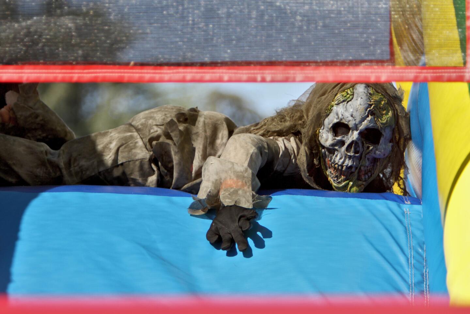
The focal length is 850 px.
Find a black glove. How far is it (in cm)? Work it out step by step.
Location: (230, 226)
Edge pixels: (213, 243), (248, 208)
Span in the image = √((248 − 213)² + (243 − 208)²) = 49 px
True span ≈ 11.0 cm
Distance = focal length × true span / span in the image = 850 × 11.0 / 49 = 190.8 cm
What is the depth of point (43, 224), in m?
1.940
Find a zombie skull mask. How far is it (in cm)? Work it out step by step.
Location: (355, 137)
Edge pixels: (344, 191), (367, 85)
Span in the image = √((367 − 344)² + (191 − 85)²) = 108 px
True span ≈ 28.0 cm
Distance = focal length × true span / span in the image = 850 × 28.0 / 108 = 220.4 cm
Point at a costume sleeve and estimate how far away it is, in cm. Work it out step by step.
Location: (244, 171)
Edge pixels: (189, 209), (295, 139)
Span in the image = √((295 − 189)² + (209 − 139)²) = 127 px
True span ≈ 31.0 cm
Distance = focal length × true span / span in the image = 850 × 31.0 / 127 = 207.5 cm
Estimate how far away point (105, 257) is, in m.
1.819
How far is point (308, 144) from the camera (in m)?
2.281
